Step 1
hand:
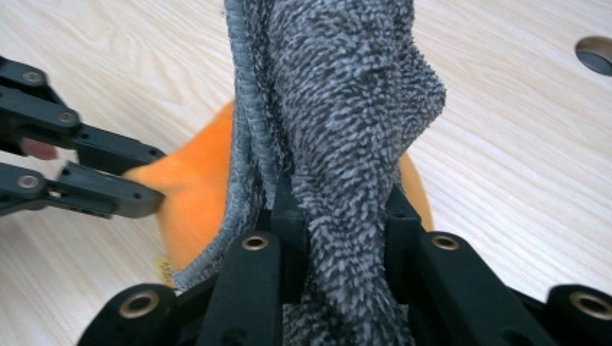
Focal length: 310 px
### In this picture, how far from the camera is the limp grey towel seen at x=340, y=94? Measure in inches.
3 inches.

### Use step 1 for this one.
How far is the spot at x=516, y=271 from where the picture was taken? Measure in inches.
8 inches.

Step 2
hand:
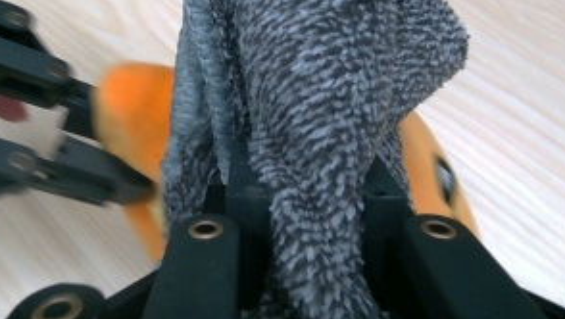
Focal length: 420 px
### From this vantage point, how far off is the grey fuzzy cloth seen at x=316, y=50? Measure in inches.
3 inches.

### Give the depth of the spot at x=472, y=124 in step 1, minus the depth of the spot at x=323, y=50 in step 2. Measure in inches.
7 inches.

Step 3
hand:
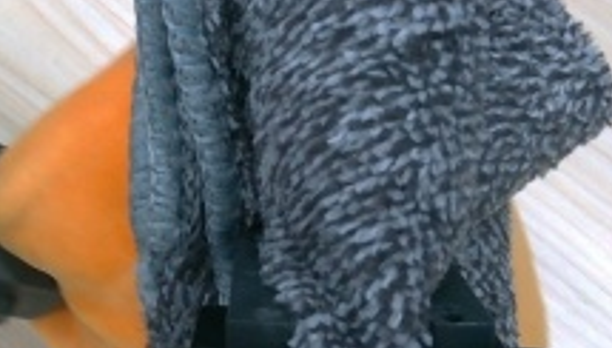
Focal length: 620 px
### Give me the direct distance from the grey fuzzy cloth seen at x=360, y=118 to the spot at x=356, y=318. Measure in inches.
1 inch.

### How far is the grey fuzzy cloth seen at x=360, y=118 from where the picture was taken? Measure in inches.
3 inches.

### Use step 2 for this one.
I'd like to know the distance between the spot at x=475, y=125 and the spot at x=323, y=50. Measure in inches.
8 inches.

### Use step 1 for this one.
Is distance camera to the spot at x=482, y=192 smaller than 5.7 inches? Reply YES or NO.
NO.

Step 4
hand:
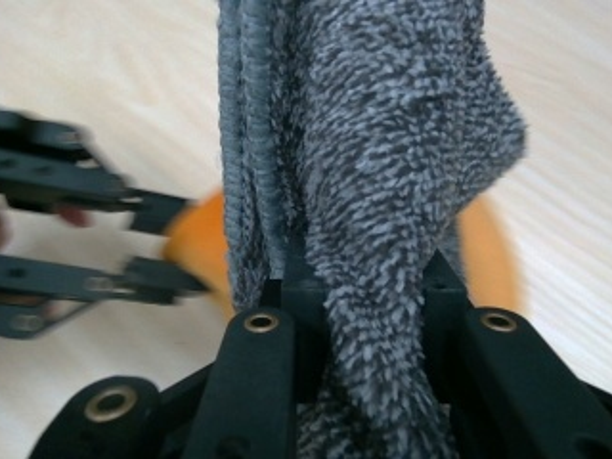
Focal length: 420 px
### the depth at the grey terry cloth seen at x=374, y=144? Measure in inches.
3 inches.

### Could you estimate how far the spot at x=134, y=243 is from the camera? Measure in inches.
9 inches.

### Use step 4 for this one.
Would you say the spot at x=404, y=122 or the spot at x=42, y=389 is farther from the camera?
The spot at x=42, y=389.

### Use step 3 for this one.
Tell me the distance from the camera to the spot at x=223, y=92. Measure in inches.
4 inches.

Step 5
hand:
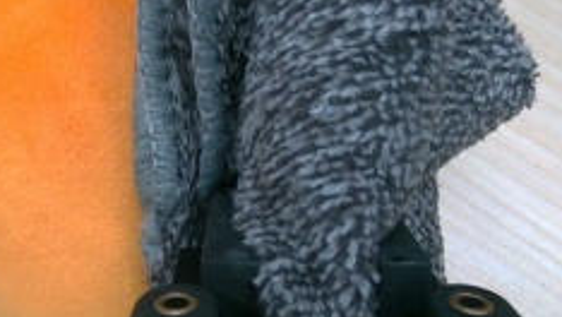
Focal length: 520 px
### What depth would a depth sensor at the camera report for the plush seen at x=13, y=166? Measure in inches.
4 inches.

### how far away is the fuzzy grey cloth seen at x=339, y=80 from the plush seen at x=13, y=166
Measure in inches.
3 inches.

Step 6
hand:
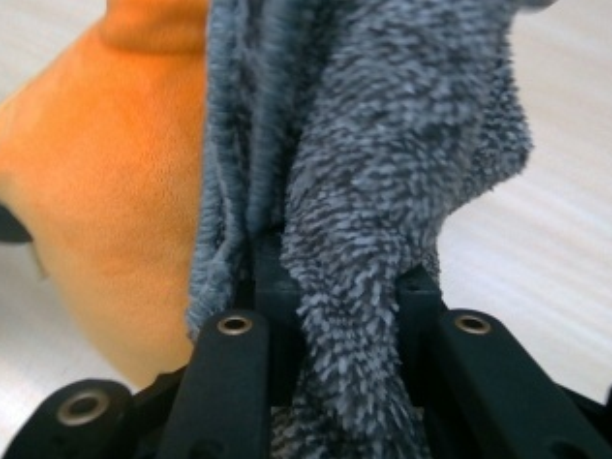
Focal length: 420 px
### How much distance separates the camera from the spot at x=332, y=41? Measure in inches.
3 inches.

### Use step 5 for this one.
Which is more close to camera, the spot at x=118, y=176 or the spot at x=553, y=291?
The spot at x=118, y=176.

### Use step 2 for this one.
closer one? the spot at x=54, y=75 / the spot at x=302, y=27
The spot at x=302, y=27.

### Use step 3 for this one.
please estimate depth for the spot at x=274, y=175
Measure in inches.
3 inches.

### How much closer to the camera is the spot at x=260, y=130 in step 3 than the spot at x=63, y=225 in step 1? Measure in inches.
5 inches.

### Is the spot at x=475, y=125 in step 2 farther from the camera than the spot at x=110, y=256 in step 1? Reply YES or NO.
YES.

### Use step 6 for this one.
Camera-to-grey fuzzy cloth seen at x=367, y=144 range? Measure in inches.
3 inches.

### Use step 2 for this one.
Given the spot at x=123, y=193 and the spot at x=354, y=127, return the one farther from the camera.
The spot at x=123, y=193.

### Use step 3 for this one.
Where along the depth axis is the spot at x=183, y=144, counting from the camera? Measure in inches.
4 inches.

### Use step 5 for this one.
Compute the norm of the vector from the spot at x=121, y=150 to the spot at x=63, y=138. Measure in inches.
1 inch.

